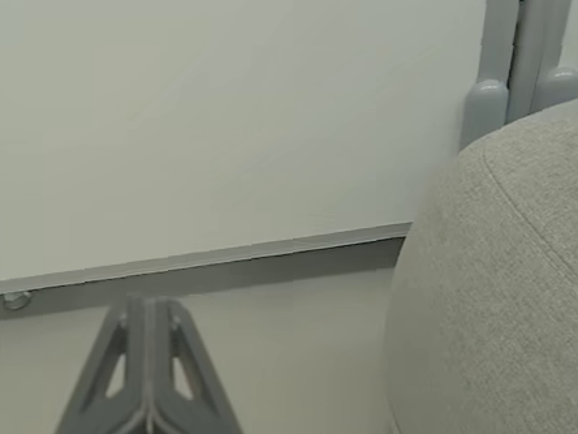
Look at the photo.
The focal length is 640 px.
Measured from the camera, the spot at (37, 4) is 568 millimetres away.
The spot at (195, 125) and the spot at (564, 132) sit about 363 millimetres from each other.
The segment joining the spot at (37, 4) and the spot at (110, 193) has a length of 213 millimetres.
